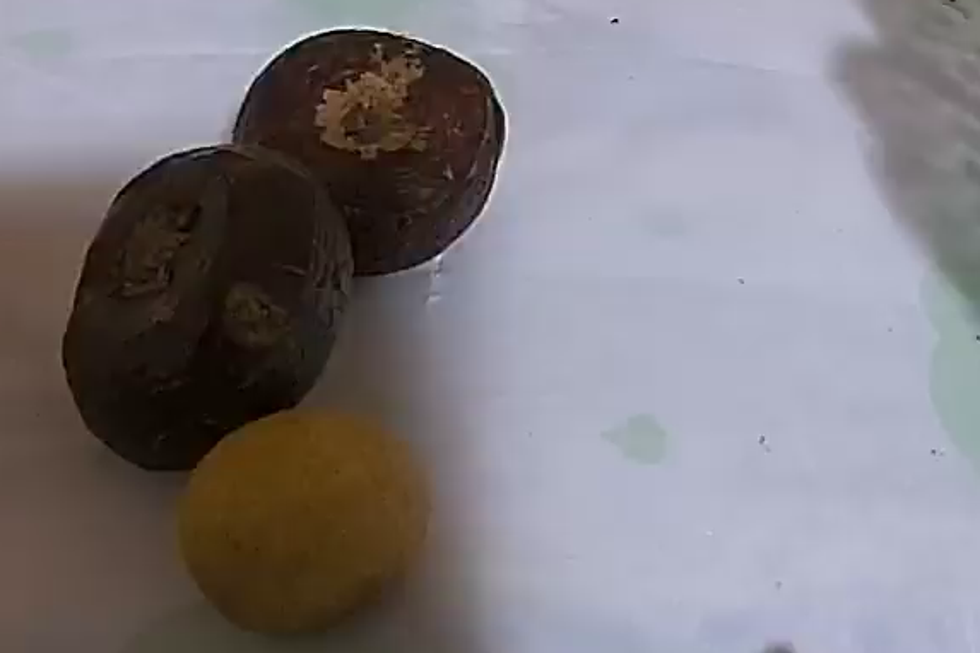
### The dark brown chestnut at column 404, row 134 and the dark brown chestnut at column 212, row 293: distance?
4.2 centimetres.

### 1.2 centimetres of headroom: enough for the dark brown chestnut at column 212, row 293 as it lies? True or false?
False.

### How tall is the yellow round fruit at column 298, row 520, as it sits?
2.0 centimetres.

